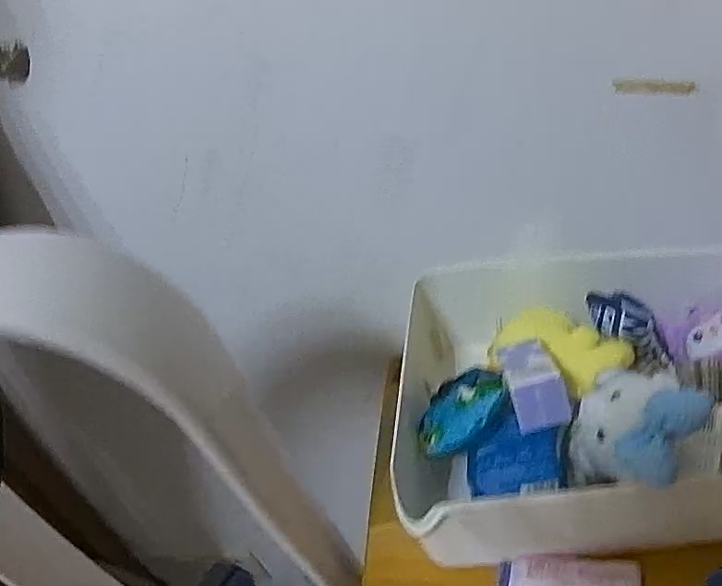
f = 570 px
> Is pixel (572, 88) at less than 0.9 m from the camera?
yes
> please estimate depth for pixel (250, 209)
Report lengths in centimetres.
The camera is 46.9 cm from pixel (250, 209).
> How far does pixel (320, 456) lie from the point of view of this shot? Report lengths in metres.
About 0.605 m.
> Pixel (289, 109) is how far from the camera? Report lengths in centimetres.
The camera is 41.9 cm from pixel (289, 109).
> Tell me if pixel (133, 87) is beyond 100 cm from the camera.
no
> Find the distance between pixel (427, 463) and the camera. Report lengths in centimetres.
Depth: 35.7 cm.
